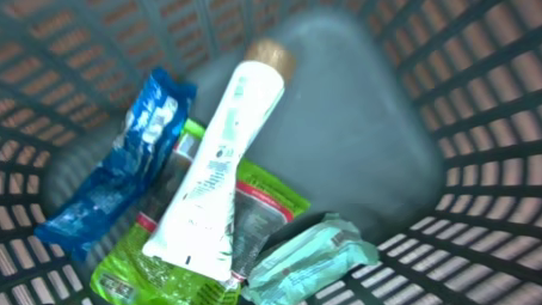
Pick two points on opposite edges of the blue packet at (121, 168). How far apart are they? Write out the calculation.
True size: about 18.5 cm
Opposite edges: (63, 248), (183, 84)
Size in pixels = sqrt((183 - 63)^2 + (248 - 84)^2) = 203 px
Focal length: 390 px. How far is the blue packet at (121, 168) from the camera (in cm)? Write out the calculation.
Depth = focal length * true size / size in pixels = 390 * 18.5 / 203 = 35.5 cm
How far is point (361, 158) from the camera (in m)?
0.384
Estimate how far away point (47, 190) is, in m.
0.369
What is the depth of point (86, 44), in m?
0.257
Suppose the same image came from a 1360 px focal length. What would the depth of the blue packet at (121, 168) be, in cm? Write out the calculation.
Depth = focal length * true size / size in pixels = 1360 * 18.5 / 203 = 123.9 cm
